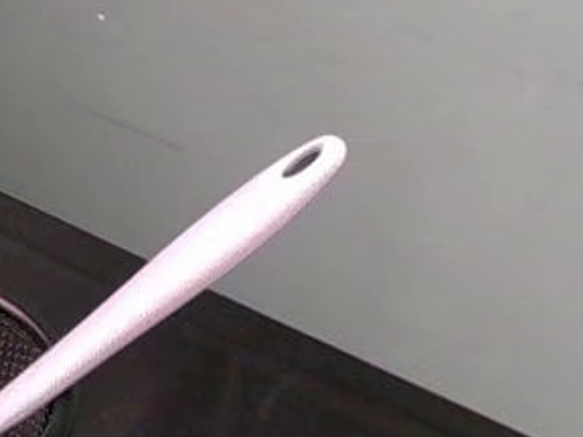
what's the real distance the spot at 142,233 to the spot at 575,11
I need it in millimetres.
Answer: 443 millimetres.
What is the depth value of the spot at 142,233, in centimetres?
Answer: 80.6 centimetres.
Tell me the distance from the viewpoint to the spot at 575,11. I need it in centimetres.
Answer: 64.9 centimetres.
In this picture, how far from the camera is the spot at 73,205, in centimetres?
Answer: 81.2 centimetres.
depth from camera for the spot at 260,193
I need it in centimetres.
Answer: 17.9 centimetres.
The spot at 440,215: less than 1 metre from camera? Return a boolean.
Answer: True
